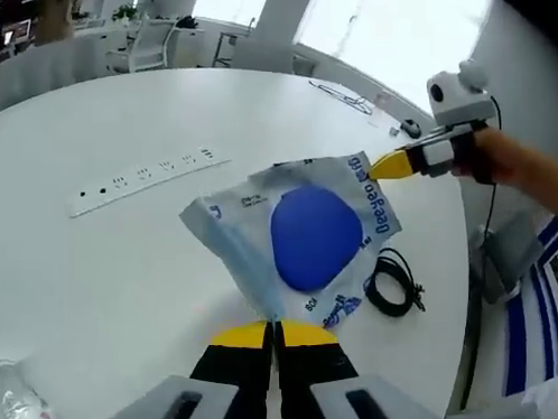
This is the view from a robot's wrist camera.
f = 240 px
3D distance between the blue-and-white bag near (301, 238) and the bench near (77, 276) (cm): 24.2
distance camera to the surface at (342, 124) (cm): 82.9
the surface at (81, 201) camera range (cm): 24.1
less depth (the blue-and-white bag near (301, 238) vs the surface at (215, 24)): blue-and-white bag near (301, 238)
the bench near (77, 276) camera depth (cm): 18.0
